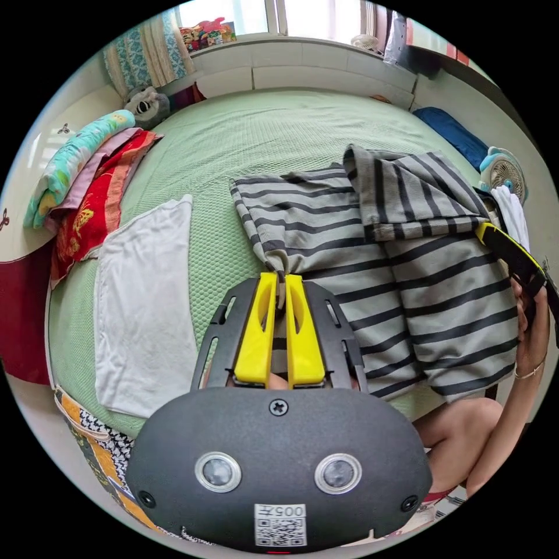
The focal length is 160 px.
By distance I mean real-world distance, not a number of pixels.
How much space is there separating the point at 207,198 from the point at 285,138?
24.9 cm

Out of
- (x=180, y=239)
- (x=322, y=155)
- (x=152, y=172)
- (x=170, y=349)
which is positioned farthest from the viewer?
(x=152, y=172)

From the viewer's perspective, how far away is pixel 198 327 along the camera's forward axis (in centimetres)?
19.3

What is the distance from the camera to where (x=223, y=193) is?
0.251m

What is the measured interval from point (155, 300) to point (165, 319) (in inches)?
1.33

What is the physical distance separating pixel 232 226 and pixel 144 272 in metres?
0.165

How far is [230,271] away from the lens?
0.684 feet

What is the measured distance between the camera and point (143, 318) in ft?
0.629

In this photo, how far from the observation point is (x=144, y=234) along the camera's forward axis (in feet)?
0.777

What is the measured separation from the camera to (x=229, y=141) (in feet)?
1.063

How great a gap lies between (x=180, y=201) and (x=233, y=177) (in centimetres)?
10.7

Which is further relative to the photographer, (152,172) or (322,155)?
(152,172)

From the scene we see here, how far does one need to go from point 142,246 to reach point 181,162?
0.886ft

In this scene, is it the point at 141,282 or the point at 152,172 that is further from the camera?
the point at 152,172

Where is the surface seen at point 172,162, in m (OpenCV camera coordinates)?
(-0.315, -0.348, 0.328)

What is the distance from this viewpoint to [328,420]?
4.2 cm

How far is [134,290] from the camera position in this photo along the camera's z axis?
0.672 ft

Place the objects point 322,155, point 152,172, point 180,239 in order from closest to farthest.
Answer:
point 180,239
point 322,155
point 152,172

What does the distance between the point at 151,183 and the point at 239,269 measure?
401mm

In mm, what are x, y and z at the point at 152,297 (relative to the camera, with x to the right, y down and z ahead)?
(-191, 21, 198)

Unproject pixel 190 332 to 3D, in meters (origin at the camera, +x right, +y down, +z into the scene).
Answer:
(-0.118, 0.063, 0.187)

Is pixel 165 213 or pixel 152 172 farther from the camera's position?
pixel 152 172

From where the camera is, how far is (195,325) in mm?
194
